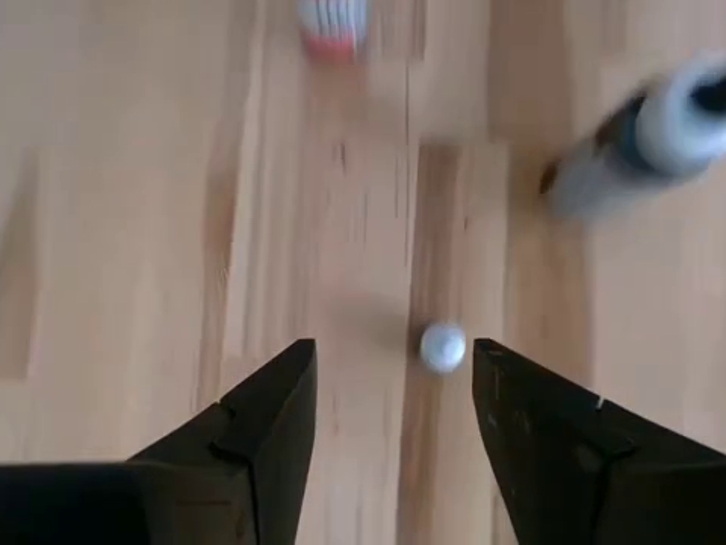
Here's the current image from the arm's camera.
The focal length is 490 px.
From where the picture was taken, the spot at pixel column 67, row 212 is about 238 mm away.
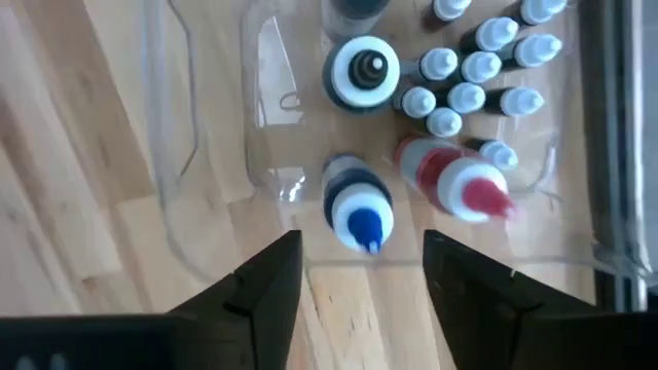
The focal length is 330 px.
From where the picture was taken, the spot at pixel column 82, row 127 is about 226 mm away.
